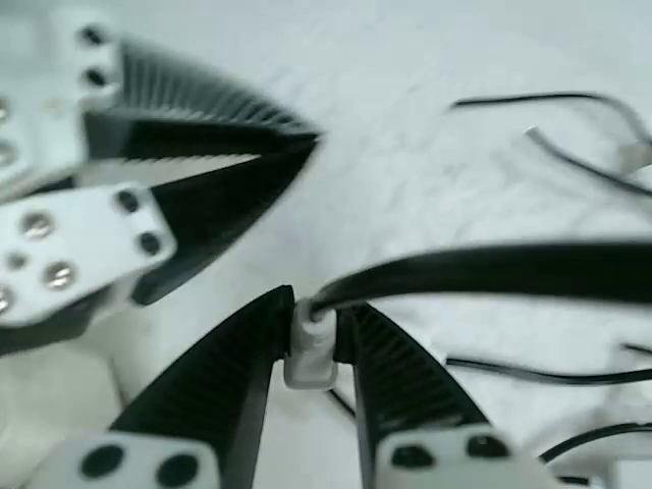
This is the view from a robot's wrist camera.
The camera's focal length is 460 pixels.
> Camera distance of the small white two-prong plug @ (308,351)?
12.4 cm.
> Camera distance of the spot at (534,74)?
30.2 cm.
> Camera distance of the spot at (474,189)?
26.9 cm.
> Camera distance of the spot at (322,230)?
26.7 cm.
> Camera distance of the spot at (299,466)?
21.4 cm.
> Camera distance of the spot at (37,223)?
8.5 cm.
